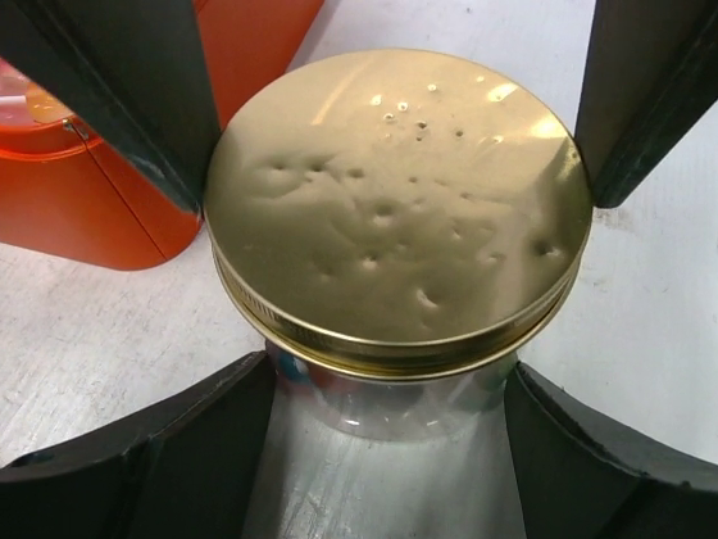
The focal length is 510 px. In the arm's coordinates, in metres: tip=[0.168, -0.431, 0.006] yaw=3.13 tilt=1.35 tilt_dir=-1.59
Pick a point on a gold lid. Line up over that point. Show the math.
Gold lid: pixel (399, 198)
Where the gripper would land: (387, 371)
Offset right in the picture ~ 0.002 m
Offset up in the picture ~ 0.014 m
Picture right, in the arm's axes = (cos(yaw), sin(yaw)) = (cos(3.13), sin(3.13)) = (-1.000, 0.012)
Picture up, in the arm's axes = (-sin(yaw), cos(yaw)) = (-0.012, -1.000)
Move = offset right * picture right + offset up * picture up = 0.002 * (-1.000, 0.012) + 0.014 * (-0.012, -1.000) = (-0.002, -0.014) m
Goal = tip + move = (0.168, -0.431) + (-0.002, -0.014) = (0.166, -0.445) m
Length of the move = sqrt((-0.002)**2 + (-0.014)**2) = 0.014 m
Lined up already (within 0.02 m)? 0.014 < 0.02, so yes
